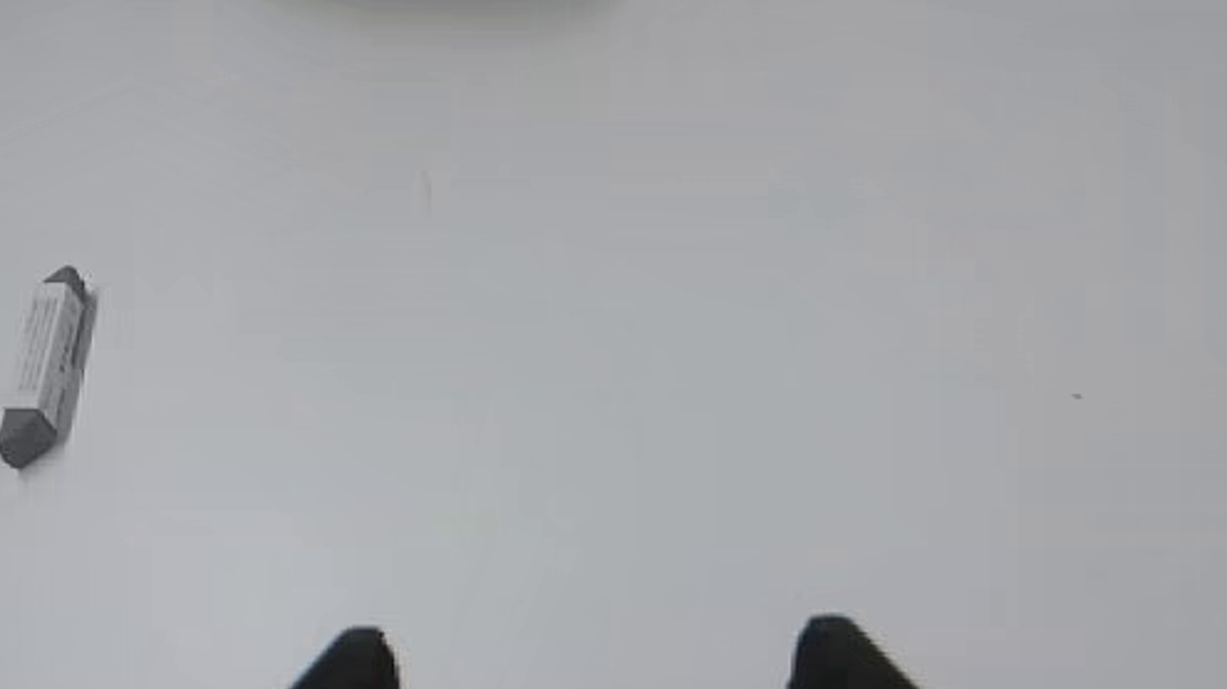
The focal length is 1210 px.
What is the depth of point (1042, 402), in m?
0.381
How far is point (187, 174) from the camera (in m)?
0.412
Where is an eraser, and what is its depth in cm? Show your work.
Location: (40, 397)
Edge pixels: (23, 467), (72, 269)
Size in the image = √((72 - 23)² + (467 - 269)²) = 204 px
True size ≈ 6.3 cm
Depth = focal length × true size / size in the image = 1210 × 6.3 / 204 = 37.4 cm
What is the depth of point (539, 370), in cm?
38.0
